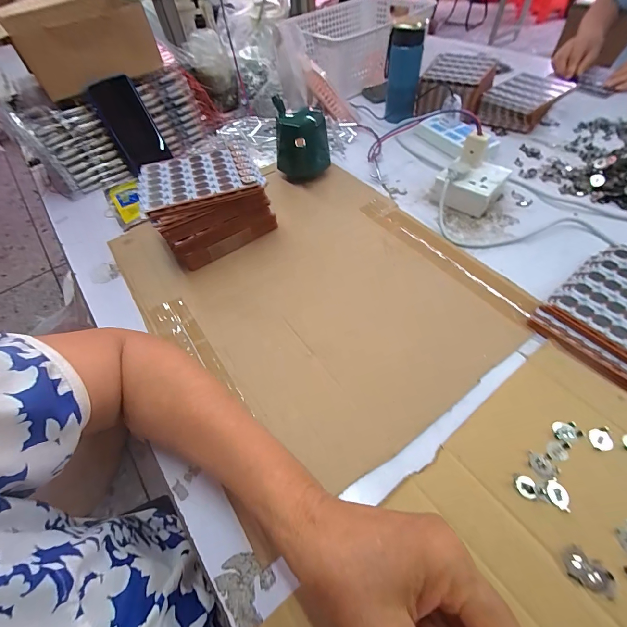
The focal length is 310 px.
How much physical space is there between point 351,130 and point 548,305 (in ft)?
1.71

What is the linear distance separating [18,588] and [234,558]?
14.8cm

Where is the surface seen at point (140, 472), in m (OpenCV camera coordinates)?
(-0.567, 0.523, 1.029)

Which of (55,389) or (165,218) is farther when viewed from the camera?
(165,218)

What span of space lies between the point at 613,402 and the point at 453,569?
28.0cm

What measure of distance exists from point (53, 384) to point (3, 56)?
1993 mm

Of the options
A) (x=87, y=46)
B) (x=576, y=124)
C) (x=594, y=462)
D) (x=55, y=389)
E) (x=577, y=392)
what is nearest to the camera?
(x=55, y=389)

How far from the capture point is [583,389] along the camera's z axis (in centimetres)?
32.1

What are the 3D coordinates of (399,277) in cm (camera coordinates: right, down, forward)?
(11.7, -4.8, 42.4)

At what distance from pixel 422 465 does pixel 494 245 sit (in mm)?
333

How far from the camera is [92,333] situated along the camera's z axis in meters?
0.28

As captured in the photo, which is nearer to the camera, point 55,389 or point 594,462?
point 55,389

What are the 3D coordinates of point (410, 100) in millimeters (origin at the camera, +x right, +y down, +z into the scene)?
(210, -461, 679)

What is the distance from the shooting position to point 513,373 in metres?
0.34

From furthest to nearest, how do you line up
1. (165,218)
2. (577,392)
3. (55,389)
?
1. (165,218)
2. (577,392)
3. (55,389)

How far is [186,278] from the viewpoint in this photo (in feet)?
1.49

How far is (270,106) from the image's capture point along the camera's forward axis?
2.285 ft

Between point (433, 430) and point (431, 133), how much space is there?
0.58 meters

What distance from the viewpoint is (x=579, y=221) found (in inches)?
18.56

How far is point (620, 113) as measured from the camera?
2.079ft

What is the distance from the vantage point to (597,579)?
0.23 meters

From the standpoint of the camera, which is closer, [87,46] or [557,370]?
[557,370]

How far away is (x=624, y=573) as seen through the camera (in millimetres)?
237
